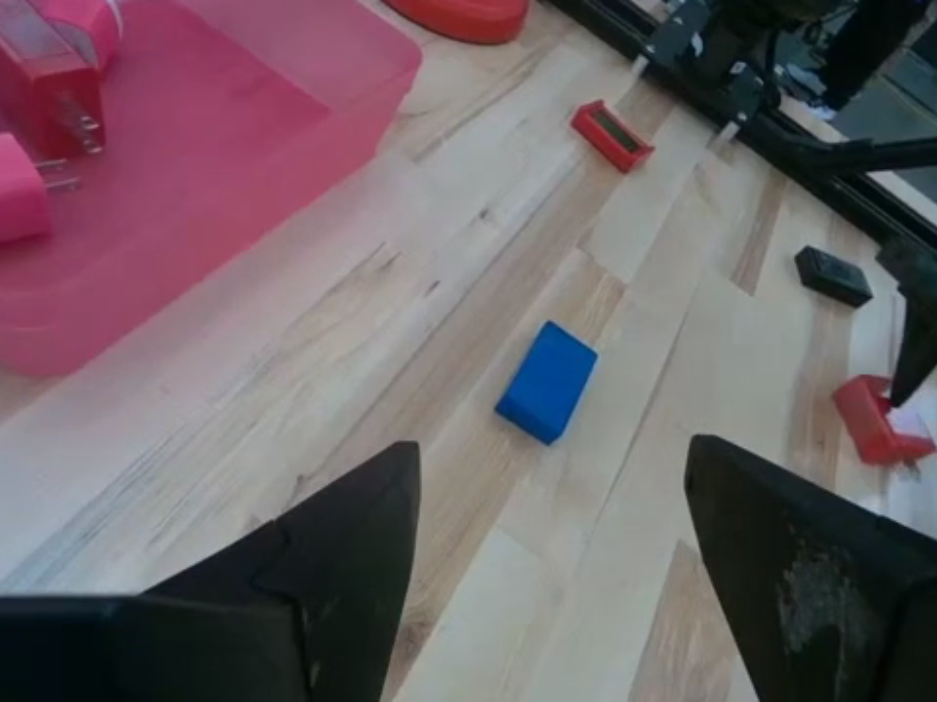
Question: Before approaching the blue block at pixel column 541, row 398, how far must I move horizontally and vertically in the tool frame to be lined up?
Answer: 0.008 m right, 0.074 m down

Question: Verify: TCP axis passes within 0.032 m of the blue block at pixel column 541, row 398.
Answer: no

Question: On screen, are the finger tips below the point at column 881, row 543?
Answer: no

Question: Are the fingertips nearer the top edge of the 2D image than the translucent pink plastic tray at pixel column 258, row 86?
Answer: no

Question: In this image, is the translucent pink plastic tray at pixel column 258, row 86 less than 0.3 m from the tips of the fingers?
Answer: no

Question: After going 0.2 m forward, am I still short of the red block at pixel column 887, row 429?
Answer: yes

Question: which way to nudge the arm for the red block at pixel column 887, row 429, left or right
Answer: right

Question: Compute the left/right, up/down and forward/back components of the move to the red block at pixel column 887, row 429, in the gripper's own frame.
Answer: 0.248 m right, 0.135 m down, 0.287 m forward

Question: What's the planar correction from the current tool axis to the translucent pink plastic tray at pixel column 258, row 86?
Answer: 0.162 m left, 0.080 m up

